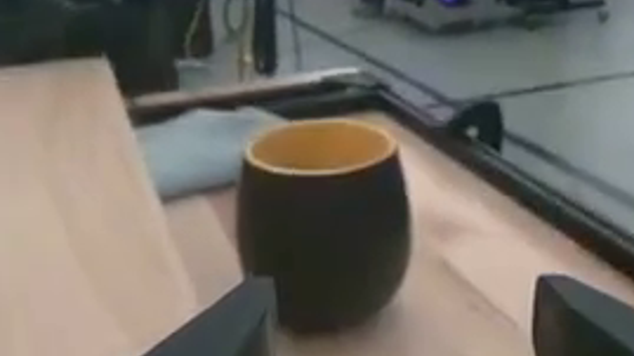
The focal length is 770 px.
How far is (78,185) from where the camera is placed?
0.302m

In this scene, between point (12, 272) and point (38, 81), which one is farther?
point (38, 81)

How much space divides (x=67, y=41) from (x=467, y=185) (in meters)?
0.338

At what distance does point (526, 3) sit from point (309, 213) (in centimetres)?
494.2

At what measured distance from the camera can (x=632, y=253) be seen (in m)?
0.500

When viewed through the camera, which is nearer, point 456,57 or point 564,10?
point 456,57

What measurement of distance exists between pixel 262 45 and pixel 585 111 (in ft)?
7.418

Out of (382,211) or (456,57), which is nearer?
(382,211)

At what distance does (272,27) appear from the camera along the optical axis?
157.2 centimetres

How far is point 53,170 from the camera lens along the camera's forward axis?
1.047 ft

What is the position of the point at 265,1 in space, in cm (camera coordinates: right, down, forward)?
(-10.1, -34.8, 150.5)

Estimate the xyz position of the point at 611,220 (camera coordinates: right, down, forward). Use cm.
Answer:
(21.1, 3.0, 54.3)

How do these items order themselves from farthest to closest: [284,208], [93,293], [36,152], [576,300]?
[284,208]
[36,152]
[93,293]
[576,300]

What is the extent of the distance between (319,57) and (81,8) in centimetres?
385.7

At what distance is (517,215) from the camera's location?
59.0 cm

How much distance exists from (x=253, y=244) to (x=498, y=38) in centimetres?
445.2

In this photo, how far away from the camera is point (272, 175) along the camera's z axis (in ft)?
1.357

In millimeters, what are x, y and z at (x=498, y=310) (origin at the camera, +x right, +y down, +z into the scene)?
(113, 82, 475)

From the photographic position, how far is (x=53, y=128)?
368 millimetres

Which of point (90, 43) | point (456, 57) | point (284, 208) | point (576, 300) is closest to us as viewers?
point (576, 300)

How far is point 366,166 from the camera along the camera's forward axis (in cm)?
41.1

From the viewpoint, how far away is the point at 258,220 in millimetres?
428

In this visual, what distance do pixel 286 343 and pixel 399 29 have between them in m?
4.663
